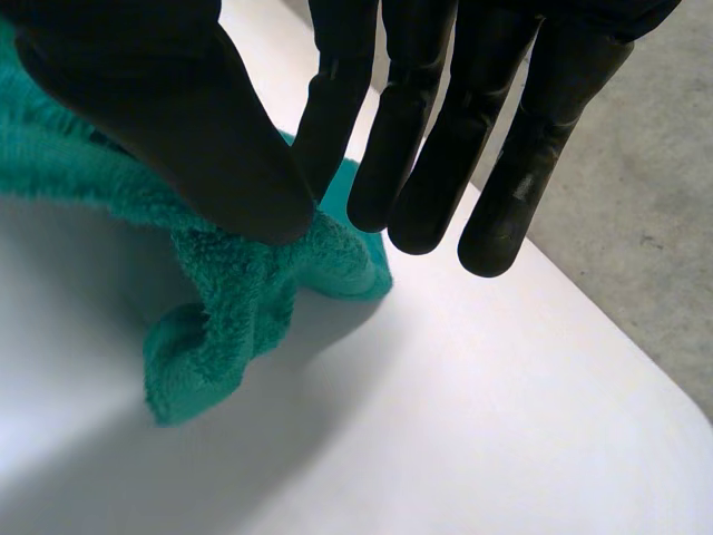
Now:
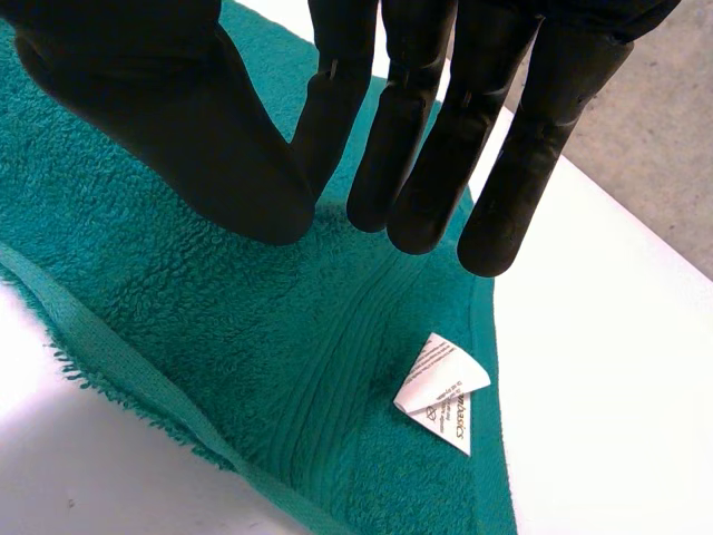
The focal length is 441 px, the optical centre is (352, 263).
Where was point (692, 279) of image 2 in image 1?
[594, 322]
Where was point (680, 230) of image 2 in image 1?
[589, 276]
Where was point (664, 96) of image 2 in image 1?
[576, 156]
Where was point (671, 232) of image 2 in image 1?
[581, 277]
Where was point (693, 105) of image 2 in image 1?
[600, 167]
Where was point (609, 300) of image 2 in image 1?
[508, 347]
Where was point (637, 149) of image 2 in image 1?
[554, 201]
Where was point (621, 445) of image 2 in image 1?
[493, 485]
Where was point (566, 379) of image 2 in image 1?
[451, 424]
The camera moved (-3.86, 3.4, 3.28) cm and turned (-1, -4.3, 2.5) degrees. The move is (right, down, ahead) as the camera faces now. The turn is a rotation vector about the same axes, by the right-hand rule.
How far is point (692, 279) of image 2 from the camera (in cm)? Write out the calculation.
Match in image 1: (594, 322)
Lens distortion: small
Without the rotation = (594, 322) rotated by (1, 4.3, -2.5) degrees = (641, 305)
Disparity in x = 641 - 692 = -51 px
Pixels from centre = 641 - 352 = 289 px
Depth = (focal length * move right - pixels from centre * move ahead) / disparity = (441 * (-3.86) - 289 * 3.28) / (-51) = (-1702.26 - 947.92) / (-51) = -2650.18 / (-51) = 52.0 cm
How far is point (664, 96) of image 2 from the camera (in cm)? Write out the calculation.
Match in image 1: (576, 156)
Lens distortion: small
Without the rotation = (576, 156) rotated by (1, 4.3, -2.5) degrees = (615, 132)
Disparity in x = 615 - 664 = -49 px
Pixels from centre = 615 - 352 = 263 px
Depth = (focal length * move right - pixels from centre * move ahead) / disparity = (441 * (-3.86) - 263 * 3.28) / (-49) = (-1702.26 - 862.64) / (-49) = -2564.9 / (-49) = 52.3 cm
